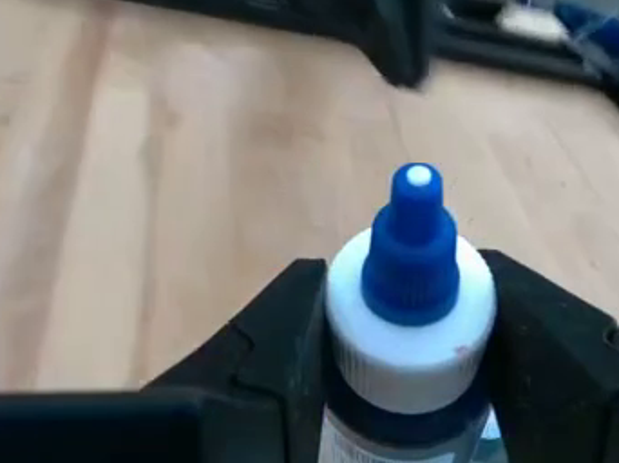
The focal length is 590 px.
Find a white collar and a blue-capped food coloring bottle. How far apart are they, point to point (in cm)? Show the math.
White collar: at (352, 319), depth ≈ 8.7 cm
Blue-capped food coloring bottle: at (411, 279), depth ≈ 8.2 cm
Difference across the image ≈ 1.1 cm
Depth difference = 8.7 - 8.2 = 0.5 cm
Total distance = √(difference across the image² + depth difference²) = √(1.1² + 0.5²) = 1.2 cm
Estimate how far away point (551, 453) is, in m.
0.075
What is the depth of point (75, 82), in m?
0.414
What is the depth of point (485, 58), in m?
0.627
